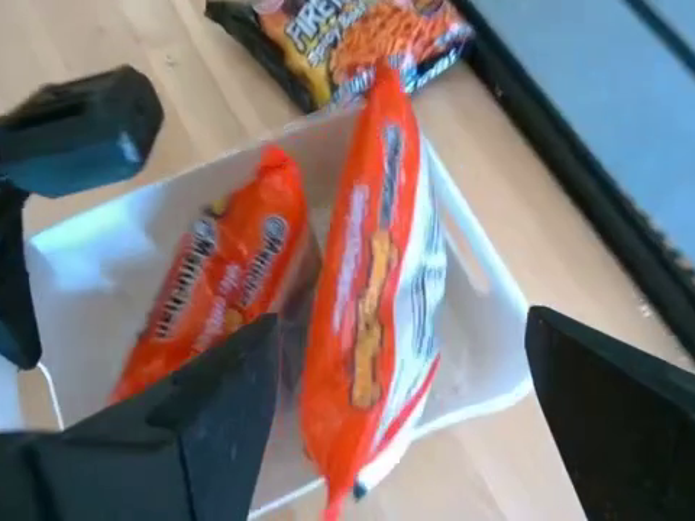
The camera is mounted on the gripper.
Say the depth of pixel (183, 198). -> About 210 millimetres.
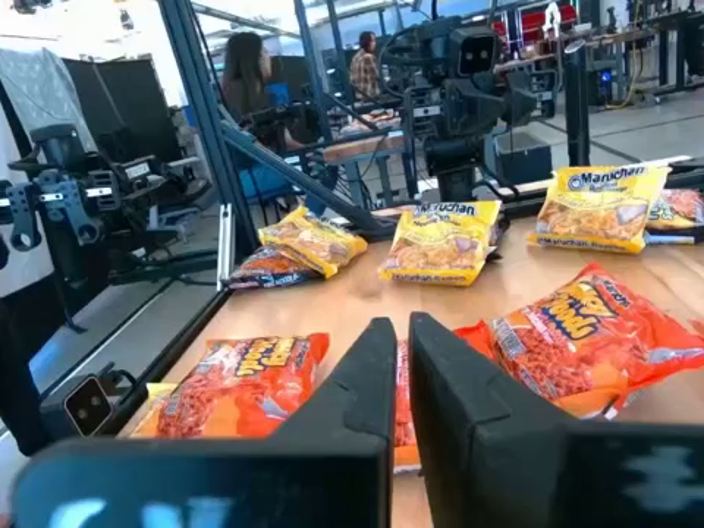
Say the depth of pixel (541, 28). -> About 4495 millimetres.
